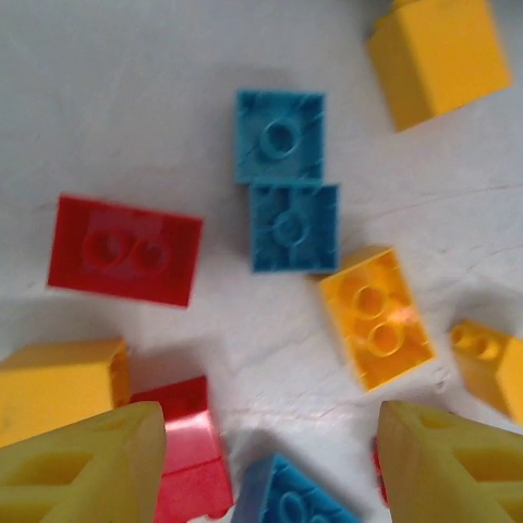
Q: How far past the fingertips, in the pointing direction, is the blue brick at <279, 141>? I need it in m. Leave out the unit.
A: 0.090
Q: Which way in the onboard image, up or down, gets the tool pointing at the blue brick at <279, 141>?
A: up
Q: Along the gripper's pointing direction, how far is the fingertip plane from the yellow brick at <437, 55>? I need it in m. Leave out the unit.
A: 0.093
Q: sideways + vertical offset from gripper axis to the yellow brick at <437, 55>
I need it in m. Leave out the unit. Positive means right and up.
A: 0.058, 0.073
